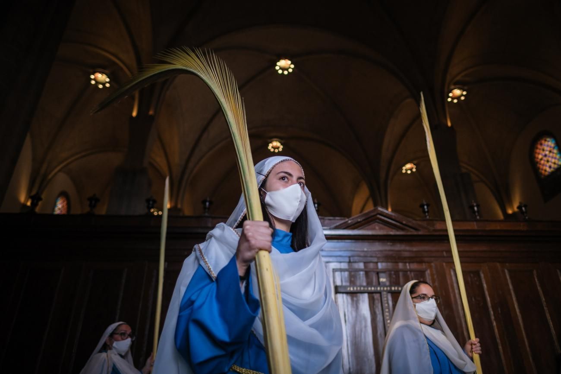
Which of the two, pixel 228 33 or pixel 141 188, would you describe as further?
pixel 228 33

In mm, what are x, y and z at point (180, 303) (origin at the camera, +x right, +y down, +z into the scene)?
(-359, 420, 1379)

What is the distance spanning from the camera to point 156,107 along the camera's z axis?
9.93 metres

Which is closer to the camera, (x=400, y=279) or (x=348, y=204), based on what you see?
(x=400, y=279)

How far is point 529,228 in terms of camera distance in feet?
18.5

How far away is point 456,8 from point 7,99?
10126 mm

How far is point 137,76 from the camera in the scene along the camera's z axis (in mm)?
1332

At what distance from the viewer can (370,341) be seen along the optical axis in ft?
15.3

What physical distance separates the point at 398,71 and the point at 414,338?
30.7ft

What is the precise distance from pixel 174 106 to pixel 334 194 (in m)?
8.44

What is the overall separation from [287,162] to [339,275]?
11.9 ft

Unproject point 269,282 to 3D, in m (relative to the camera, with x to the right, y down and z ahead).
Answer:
(-0.03, 0.23, 0.92)

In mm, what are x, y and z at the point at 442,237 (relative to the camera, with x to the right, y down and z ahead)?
(2254, 707, 5352)

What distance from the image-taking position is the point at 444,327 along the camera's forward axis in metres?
3.19

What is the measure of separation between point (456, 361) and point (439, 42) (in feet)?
30.5

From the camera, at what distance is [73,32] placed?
10352 mm

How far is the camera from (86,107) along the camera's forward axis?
13.3 m

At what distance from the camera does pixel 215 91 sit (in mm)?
1146

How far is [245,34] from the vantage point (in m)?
11.6

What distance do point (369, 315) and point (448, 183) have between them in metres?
5.15

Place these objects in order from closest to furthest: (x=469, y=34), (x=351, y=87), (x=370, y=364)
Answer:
(x=370, y=364)
(x=469, y=34)
(x=351, y=87)

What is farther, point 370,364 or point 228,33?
point 228,33

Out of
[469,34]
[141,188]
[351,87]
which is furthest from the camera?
[351,87]
